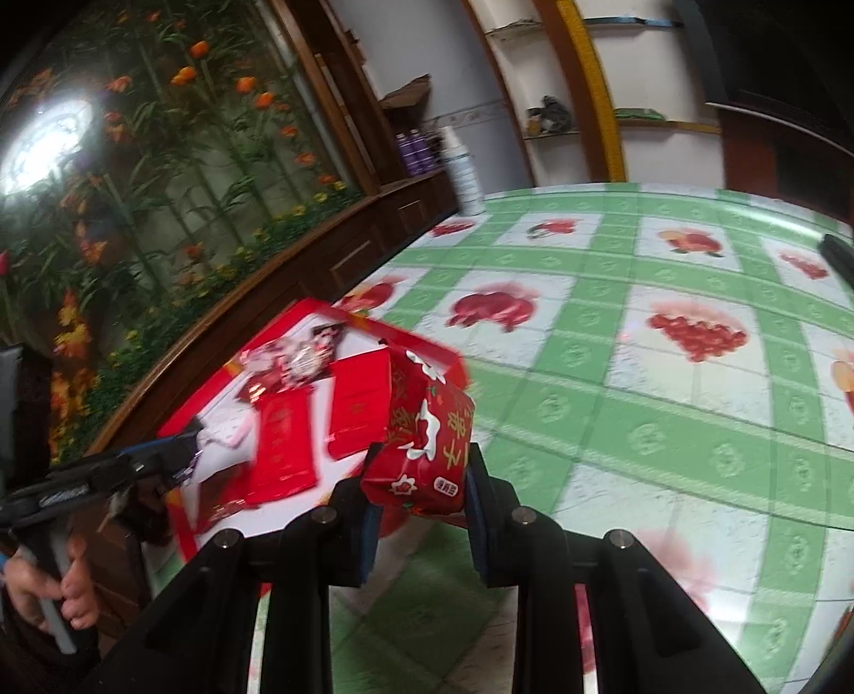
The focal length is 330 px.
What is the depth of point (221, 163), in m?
0.810
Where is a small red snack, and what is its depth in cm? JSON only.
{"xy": [416, 473], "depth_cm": 8.9}
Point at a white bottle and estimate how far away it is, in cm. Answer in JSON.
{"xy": [458, 160], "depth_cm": 47.9}
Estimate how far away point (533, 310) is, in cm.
28.7
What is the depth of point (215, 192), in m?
0.831
